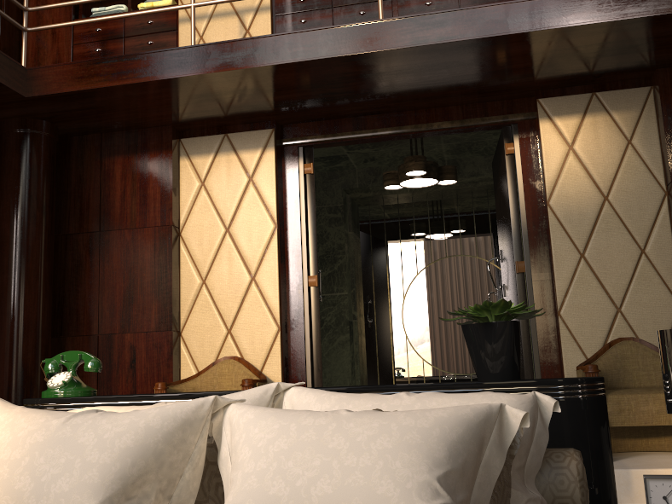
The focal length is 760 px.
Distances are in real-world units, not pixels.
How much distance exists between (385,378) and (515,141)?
7.97ft

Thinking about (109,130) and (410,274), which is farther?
(410,274)

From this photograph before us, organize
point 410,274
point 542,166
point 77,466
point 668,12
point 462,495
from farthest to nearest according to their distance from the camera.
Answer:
point 410,274, point 542,166, point 668,12, point 77,466, point 462,495

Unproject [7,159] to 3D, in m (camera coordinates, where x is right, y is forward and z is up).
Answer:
(-1.85, 4.21, 0.52)

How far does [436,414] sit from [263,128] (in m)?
3.46

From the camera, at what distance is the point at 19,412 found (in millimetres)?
1370

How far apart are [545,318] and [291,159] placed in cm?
172

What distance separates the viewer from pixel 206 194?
4.45m

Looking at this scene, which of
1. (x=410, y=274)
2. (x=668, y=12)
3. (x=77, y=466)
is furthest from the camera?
(x=410, y=274)

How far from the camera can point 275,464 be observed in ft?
3.84

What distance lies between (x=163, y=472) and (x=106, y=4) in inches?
184

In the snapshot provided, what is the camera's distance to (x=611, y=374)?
370 centimetres

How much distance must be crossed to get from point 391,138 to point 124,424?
339 centimetres

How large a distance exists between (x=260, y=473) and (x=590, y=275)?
314cm

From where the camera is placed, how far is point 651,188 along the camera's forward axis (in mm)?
3962

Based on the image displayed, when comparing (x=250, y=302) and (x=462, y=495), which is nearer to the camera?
(x=462, y=495)

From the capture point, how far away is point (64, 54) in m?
4.85

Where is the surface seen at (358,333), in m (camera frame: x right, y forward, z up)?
(0.18, 5.93, -0.63)

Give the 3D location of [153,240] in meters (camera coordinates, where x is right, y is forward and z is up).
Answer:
(-1.06, 4.37, 0.07)

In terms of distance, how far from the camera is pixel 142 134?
4.49 metres

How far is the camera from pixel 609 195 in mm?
4006

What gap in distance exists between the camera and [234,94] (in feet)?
13.2
